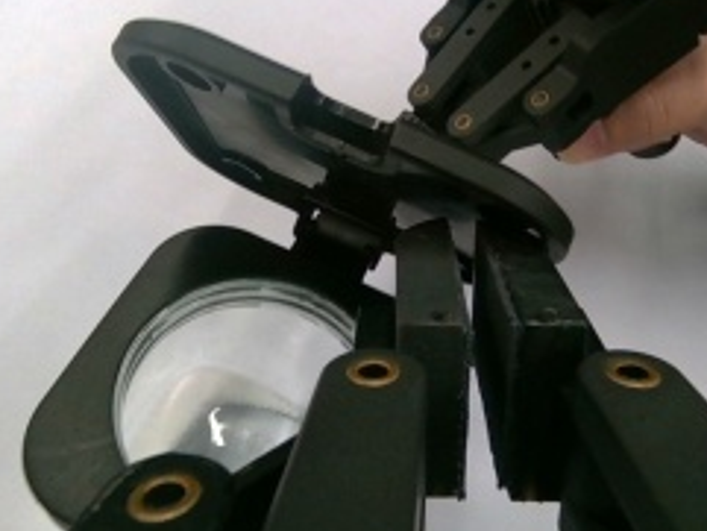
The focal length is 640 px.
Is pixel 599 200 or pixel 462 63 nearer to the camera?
pixel 462 63

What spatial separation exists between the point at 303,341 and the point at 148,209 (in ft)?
0.43

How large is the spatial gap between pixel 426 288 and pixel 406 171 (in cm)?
2.8

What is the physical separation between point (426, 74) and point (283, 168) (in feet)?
0.22

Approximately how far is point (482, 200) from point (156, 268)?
77 mm

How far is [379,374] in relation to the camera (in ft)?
0.25

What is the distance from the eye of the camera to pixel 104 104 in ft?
0.91

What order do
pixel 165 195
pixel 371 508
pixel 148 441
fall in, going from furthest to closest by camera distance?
pixel 165 195
pixel 148 441
pixel 371 508

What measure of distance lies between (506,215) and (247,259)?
68 mm

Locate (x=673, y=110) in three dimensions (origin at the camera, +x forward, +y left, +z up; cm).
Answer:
(19.0, -9.9, 4.8)

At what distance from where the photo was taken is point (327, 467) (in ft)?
0.20

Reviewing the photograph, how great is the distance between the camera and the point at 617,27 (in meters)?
0.16

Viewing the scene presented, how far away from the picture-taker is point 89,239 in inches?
9.44

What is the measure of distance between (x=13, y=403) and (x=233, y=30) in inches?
8.11

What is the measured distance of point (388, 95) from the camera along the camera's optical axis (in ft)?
1.06

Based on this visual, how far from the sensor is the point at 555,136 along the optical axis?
0.572 ft

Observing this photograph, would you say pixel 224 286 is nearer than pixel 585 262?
Yes

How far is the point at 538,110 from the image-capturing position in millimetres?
167

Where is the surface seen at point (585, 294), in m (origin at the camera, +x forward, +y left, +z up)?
(0.276, -0.103, -0.013)

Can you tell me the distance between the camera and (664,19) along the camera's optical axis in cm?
16.2

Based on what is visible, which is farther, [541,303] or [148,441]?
[148,441]

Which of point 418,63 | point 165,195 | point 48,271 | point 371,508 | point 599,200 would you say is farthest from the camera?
point 418,63

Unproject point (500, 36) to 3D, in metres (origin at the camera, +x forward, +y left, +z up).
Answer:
(0.190, -0.045, 0.069)
